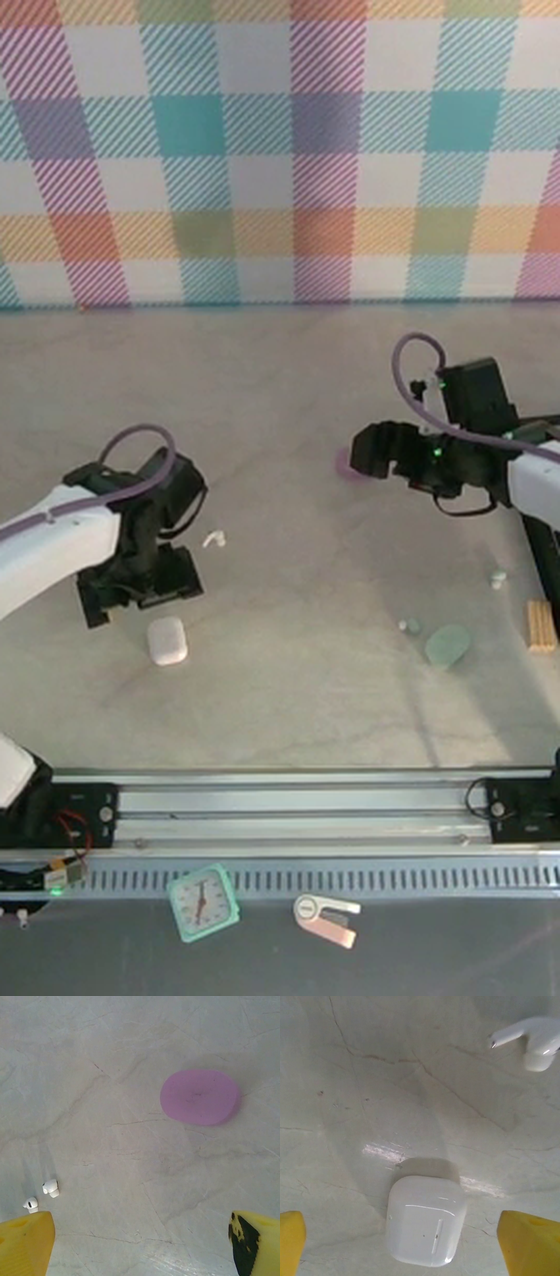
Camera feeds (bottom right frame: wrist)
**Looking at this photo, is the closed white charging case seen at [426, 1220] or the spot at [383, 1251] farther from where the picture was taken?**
spot at [383, 1251]

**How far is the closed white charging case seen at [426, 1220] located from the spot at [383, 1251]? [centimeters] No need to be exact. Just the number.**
6

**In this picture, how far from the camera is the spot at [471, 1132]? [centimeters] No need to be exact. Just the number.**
13

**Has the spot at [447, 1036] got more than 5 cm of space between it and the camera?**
yes

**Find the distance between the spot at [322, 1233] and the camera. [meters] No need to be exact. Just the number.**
0.15

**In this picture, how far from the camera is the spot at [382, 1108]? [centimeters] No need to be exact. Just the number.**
12

